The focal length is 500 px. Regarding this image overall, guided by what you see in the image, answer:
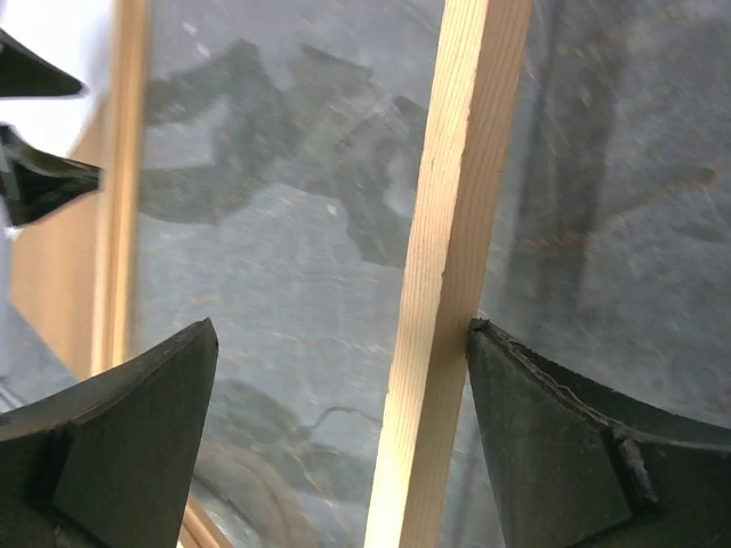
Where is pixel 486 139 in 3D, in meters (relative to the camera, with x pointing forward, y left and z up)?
(0.136, -0.033, 0.036)

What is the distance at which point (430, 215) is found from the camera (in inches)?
5.45

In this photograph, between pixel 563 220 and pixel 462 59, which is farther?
pixel 563 220

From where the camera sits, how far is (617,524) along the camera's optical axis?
0.068 m

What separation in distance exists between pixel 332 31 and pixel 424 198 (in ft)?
0.443

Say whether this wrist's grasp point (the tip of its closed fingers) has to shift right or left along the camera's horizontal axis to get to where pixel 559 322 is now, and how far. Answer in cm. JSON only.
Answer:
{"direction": "right", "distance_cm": 7.4}

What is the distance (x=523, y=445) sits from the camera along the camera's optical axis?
10.1 cm

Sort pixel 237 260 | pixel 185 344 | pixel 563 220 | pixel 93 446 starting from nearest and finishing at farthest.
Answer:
pixel 93 446, pixel 185 344, pixel 563 220, pixel 237 260

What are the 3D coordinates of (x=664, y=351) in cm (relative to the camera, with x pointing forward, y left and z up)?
(15.0, -8.9, -2.3)

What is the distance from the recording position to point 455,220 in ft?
0.440

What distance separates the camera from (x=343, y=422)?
0.771 feet

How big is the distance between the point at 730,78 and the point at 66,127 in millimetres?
507

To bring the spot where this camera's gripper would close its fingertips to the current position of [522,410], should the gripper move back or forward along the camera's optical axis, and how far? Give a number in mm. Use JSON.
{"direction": "back", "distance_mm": 48}

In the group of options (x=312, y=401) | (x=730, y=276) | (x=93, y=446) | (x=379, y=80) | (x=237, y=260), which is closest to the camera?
(x=93, y=446)

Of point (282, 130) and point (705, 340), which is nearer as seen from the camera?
point (705, 340)

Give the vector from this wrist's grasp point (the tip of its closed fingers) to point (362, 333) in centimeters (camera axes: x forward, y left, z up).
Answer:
(7.7, -0.7, -1.0)

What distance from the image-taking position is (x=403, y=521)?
149mm

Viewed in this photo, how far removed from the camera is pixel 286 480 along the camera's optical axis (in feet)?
0.866

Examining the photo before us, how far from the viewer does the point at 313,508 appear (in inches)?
9.85

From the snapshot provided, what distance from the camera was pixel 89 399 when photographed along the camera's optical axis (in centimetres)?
8.4

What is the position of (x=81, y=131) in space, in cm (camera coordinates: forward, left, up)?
(43.4, 25.8, 12.9)

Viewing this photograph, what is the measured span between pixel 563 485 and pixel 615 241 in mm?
98

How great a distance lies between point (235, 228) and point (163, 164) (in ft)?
0.325

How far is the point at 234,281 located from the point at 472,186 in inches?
7.42

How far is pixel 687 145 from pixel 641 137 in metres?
0.012

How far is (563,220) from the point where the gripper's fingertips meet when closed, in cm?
8.5

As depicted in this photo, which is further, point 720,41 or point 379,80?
point 379,80
